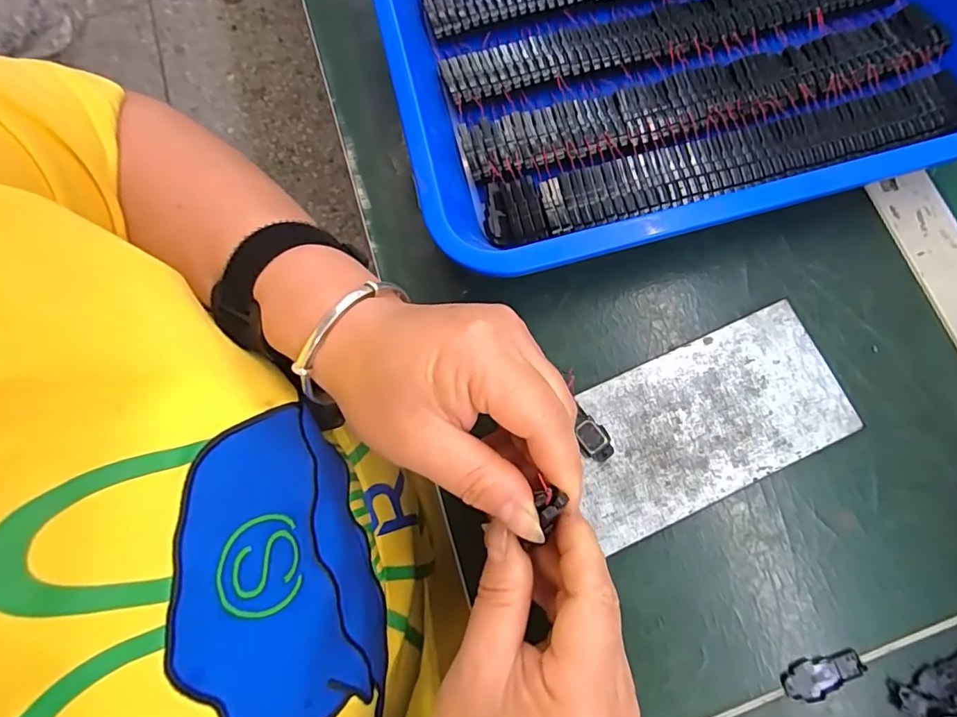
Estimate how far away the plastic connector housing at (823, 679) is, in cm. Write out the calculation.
Opposite edges: (780, 683), (866, 666)
True span ≈ 4.1 cm
Span in pixels = √((866 - 780)² + (683 - 666)²) = 88 px
Focal length ≈ 510 px
Depth = focal length × true span / span in pixels = 510 × 4.1 / 88 = 23.8 cm
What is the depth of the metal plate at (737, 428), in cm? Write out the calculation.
Opposite edges: (582, 508), (837, 381)
True span ≈ 15.1 cm
Span in pixels = √((837 - 582)² + (508 - 381)²) = 285 px
Depth = focal length × true span / span in pixels = 510 × 15.1 / 285 = 27.0 cm
